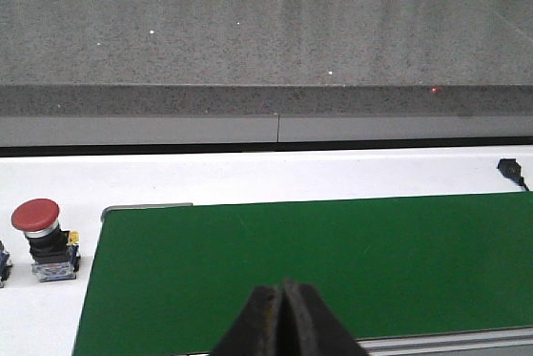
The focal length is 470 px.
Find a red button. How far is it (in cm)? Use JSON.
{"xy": [35, 215], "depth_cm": 40.1}
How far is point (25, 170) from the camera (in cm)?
56.3
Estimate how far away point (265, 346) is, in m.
0.084
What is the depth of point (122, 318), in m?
0.334
